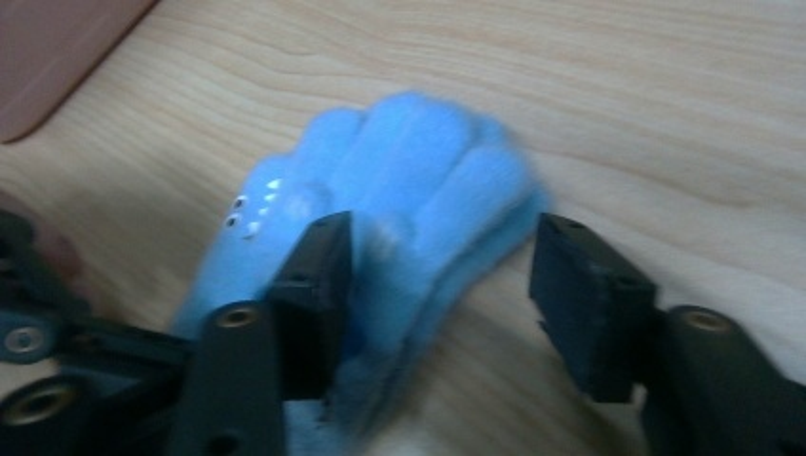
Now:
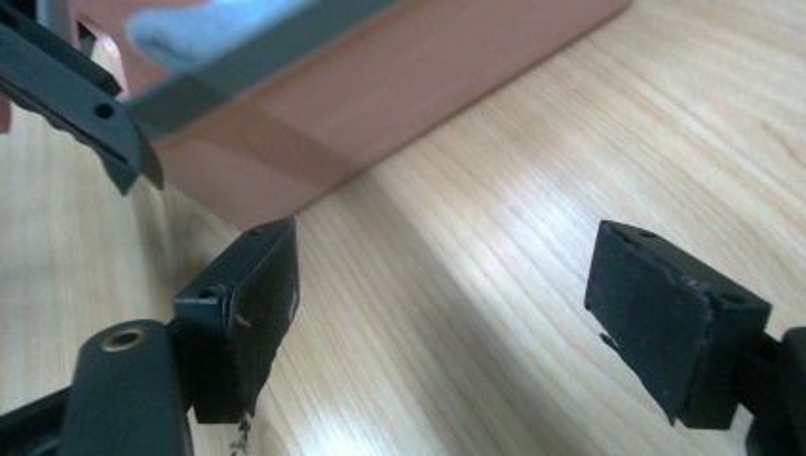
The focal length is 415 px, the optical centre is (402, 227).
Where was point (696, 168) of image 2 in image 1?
out of view
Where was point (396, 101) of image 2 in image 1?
out of view
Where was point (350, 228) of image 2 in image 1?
[100, 100]
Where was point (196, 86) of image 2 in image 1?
out of view
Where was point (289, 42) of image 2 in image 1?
out of view
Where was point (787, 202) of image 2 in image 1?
out of view
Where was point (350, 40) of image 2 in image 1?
out of view
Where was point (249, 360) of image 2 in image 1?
on the gripper
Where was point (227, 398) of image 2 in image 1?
on the gripper
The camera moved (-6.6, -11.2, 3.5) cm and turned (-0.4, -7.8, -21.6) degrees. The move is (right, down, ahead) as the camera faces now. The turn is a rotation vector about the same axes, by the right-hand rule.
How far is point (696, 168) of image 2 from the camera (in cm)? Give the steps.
In image 1: out of view, so can't triangulate
Depth by eye ≈ 16.0 cm
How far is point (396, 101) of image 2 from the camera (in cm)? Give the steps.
In image 1: out of view, so can't triangulate
Depth by eye ≈ 17.4 cm
